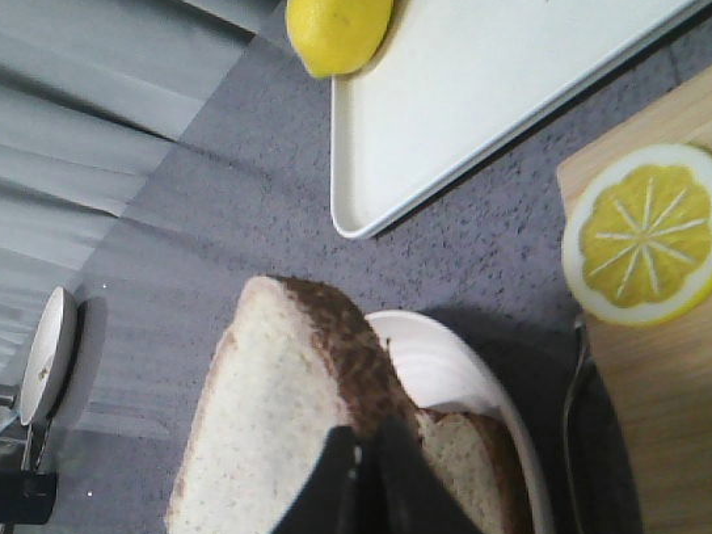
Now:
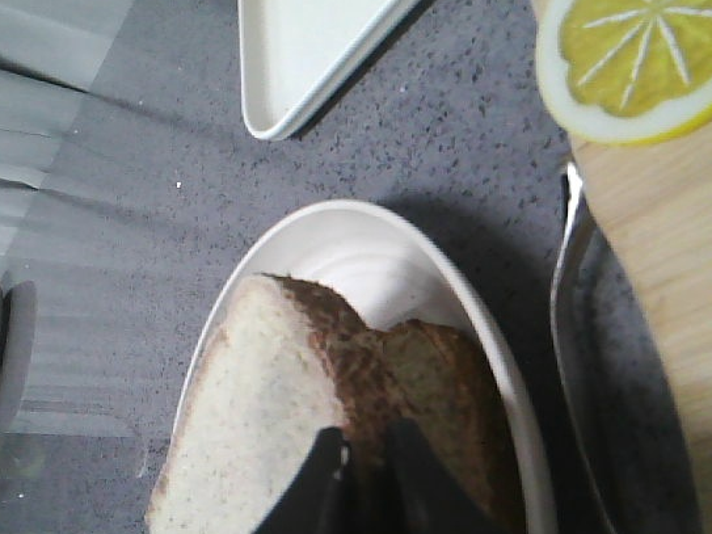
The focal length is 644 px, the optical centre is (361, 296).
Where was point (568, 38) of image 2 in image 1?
[585, 240]
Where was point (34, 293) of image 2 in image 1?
[107, 308]
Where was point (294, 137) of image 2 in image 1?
[372, 238]
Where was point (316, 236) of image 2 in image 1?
[391, 331]
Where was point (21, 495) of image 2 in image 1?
[85, 491]
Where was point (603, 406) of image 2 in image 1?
[595, 491]
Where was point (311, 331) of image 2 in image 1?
moved
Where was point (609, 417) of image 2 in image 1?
[598, 500]
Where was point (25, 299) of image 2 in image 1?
[98, 313]
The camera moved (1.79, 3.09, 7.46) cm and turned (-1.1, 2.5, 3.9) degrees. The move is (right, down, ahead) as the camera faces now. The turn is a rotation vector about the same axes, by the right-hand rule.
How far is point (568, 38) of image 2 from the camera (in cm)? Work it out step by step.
In image 1: (585, 240)
Lens distortion: small
With the camera's turn undone = (585, 240) rotated by (1.1, -2.5, -3.9) degrees = (550, 214)
Disparity in y = 214 − 38 = 176 px
Pixels from centre = 214 − 296 = -82 px
Depth = (focal length × move down − pixels from centre × move ahead) ÷ disparity = (644 × 3.09 − (-82) × 7.46) ÷ 176 = (1989.96 − (-611.72)) ÷ 176 = 2601.68 ÷ 176 = 14.8 cm
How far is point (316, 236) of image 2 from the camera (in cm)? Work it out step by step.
In image 1: (391, 331)
Lens distortion: small
With the camera's turn undone = (391, 331) rotated by (1.1, -2.5, -3.9) degrees = (365, 317)
Disparity in y = 317 − 236 = 81 px
Pixels from centre = 317 − 296 = 21 px
Depth = (focal length × move down − pixels from centre × move ahead) ÷ disparity = (644 × 3.09 − 21 × 7.46) ÷ 81 = (1989.96 − 156.66) ÷ 81 = 1833.3 ÷ 81 = 22.6 cm
